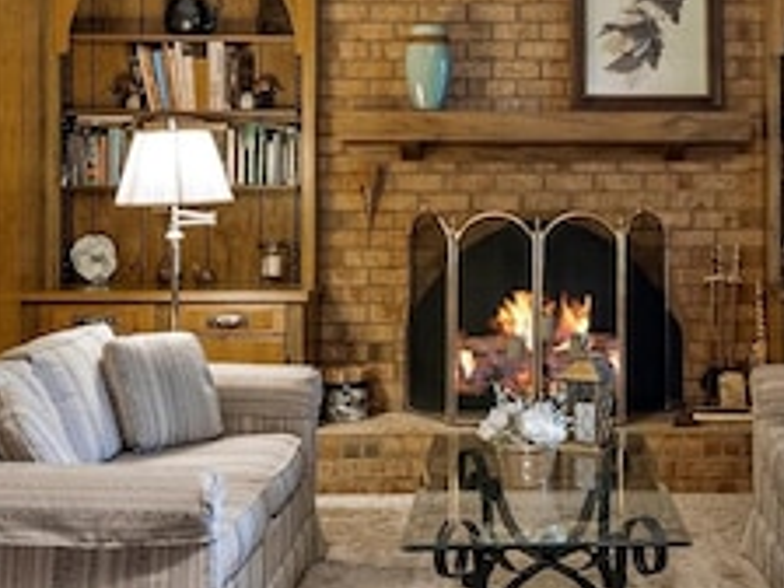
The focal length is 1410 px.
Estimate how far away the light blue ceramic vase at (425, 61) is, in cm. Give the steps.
Edge pixels: (428, 22), (428, 111)
Real size ≈ 38.3 cm
Size in the image = 111 - 22 = 89 px
Depth = focal length × real size / size in the image = 1410 × 38.3 / 89 = 606.8 cm
